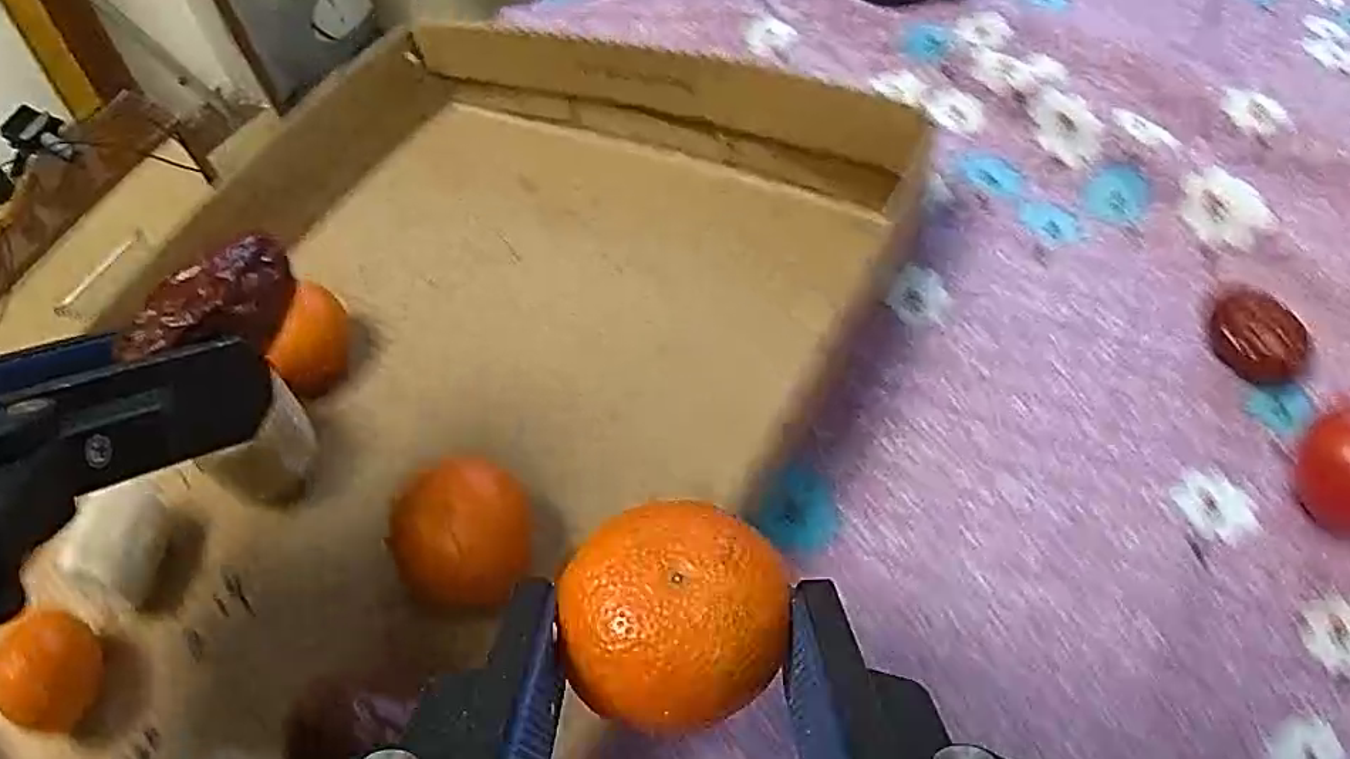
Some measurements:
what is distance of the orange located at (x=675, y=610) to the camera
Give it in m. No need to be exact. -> 0.11
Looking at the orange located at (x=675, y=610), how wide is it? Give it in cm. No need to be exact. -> 3
